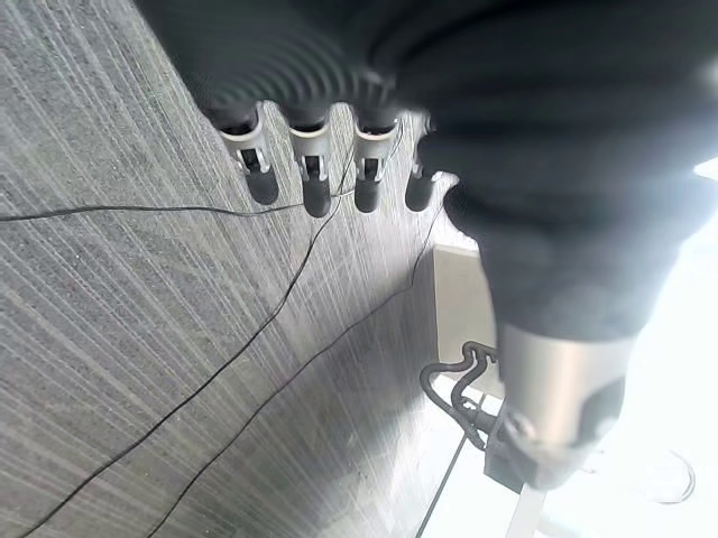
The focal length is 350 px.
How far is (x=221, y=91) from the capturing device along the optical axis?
97mm

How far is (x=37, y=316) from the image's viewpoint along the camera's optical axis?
543 mm

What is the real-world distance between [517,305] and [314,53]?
0.239ft

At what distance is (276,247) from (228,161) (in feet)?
0.780

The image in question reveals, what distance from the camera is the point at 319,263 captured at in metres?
1.051

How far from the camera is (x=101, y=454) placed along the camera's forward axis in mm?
672

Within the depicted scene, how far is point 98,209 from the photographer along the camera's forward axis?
0.568 meters

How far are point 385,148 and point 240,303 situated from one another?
2.576 ft

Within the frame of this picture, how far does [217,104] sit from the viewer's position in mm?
102

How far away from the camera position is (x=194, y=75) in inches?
3.66

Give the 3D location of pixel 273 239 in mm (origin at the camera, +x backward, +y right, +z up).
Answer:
(-880, -235, 125)

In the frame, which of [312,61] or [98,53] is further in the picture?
[98,53]

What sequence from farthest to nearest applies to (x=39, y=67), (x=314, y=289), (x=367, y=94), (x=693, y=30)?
(x=314, y=289) → (x=39, y=67) → (x=367, y=94) → (x=693, y=30)

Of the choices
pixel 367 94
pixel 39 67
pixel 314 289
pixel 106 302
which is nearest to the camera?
pixel 367 94

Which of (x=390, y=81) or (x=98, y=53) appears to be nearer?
(x=390, y=81)

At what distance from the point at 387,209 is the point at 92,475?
3.604 ft

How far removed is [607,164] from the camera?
0.047m

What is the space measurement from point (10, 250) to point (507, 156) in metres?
0.691

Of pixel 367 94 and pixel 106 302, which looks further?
pixel 106 302

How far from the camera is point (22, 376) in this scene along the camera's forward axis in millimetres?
546

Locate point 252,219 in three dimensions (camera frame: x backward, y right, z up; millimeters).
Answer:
(-813, -264, 162)

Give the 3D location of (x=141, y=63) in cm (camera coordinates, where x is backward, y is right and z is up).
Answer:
(-56.0, -35.9, 36.1)

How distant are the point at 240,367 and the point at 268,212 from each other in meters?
0.399
